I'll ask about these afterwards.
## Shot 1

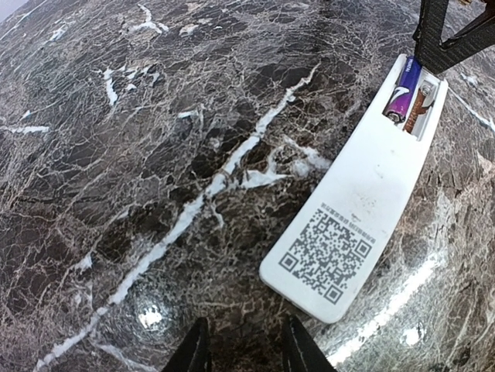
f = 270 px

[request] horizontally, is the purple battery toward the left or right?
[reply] right
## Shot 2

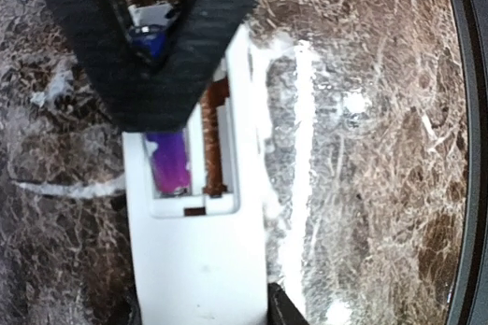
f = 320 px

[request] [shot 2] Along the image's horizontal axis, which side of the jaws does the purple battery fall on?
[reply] left
